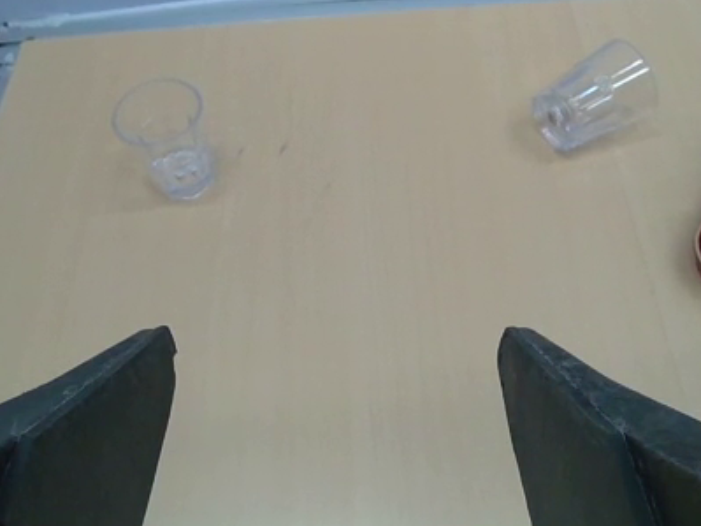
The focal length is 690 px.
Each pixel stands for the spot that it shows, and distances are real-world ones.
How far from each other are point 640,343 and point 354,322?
182mm

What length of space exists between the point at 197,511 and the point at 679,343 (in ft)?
1.018

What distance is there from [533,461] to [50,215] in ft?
1.592

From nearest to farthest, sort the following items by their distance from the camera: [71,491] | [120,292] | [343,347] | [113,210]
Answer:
1. [71,491]
2. [343,347]
3. [120,292]
4. [113,210]

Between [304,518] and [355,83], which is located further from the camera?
[355,83]

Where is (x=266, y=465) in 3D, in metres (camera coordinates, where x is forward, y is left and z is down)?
(0.408, 0.050, 0.120)

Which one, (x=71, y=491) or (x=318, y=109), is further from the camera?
(x=318, y=109)

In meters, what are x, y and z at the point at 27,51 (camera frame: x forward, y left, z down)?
(0.633, 0.296, -0.193)

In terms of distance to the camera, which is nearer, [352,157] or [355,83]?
[352,157]

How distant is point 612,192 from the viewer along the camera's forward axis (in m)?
0.493

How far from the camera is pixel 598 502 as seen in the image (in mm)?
89

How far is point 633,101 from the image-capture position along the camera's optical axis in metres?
0.491

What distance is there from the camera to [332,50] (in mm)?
598

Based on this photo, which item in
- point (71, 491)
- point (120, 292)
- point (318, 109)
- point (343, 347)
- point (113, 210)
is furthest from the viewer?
point (318, 109)

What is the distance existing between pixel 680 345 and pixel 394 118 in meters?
0.270

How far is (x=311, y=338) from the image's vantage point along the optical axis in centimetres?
45.0

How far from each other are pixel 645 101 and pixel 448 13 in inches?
7.99

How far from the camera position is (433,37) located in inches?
23.53

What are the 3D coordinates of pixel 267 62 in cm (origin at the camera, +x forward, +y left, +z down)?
(59.6, 7.1, -17.3)

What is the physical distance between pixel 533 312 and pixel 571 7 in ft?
1.025

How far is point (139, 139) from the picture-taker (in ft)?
1.650

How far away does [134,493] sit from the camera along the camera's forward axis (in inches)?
4.92

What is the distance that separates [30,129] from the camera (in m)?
0.578
